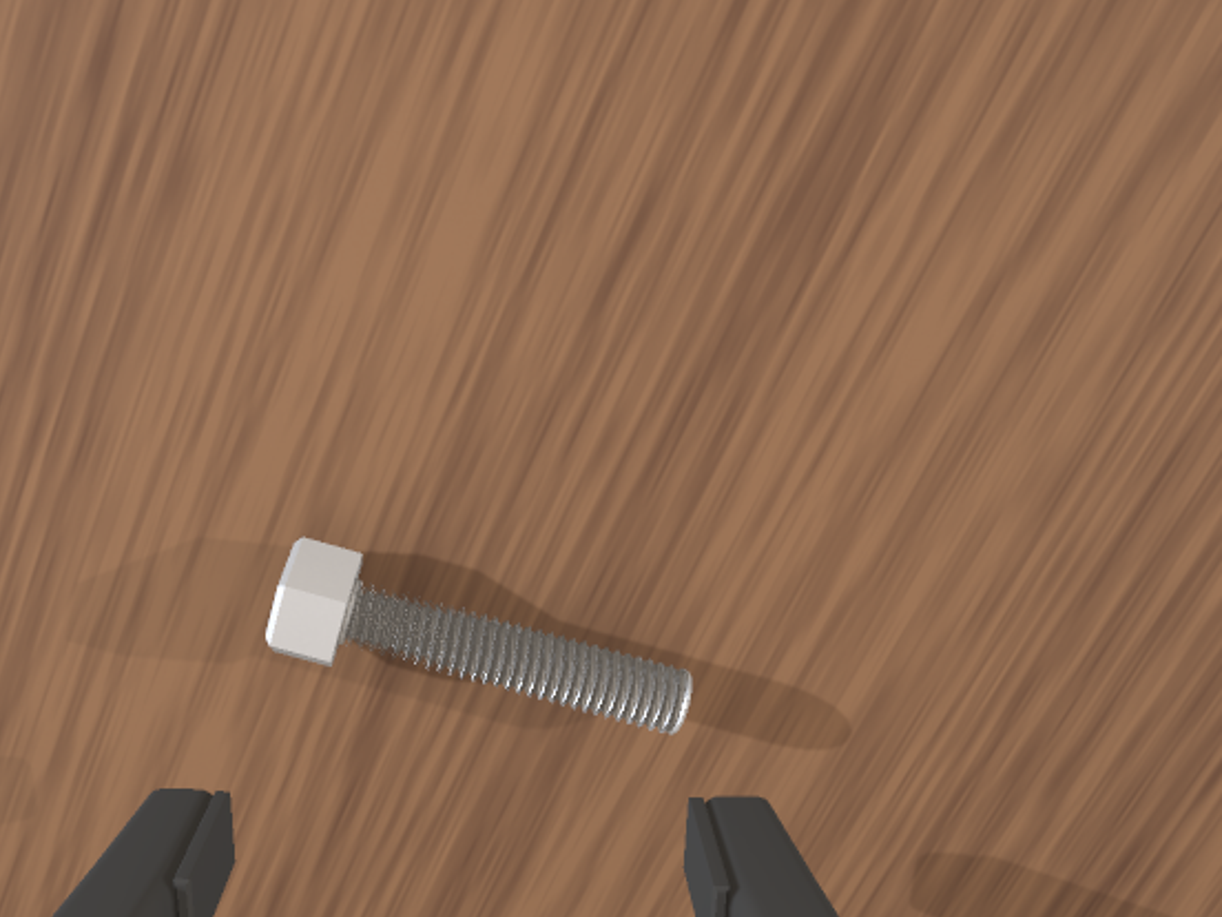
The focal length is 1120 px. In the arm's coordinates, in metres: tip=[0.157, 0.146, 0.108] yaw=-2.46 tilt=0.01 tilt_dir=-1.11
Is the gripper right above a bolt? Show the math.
Bolt: pixel (483, 647)
Where the gripper would land: (473, 656)
Gap right in the image ≈ 0.002 m
Gap up in the image ≈ 0.007 m
Image right, in the arm's axes = (cos(yaw), sin(yaw)) = (cos(-2.46), sin(-2.46)) = (-0.777, -0.630)
Image up, in the arm's axes = (-sin(yaw), cos(yaw)) = (0.630, -0.777)
Move = gap right × image right + gap up × image up = 0.002 × (-0.777, -0.630) + 0.007 × (0.630, -0.777) = (0.003, -0.007) m
Goal = tip + move = (0.157, 0.146) + (0.003, -0.007) = (0.160, 0.139) m
Distance to move = √(0.003² + (-0.007)²) = 0.008 m
Lined up (within 0.02 m)? 0.008 < 0.02, so yes
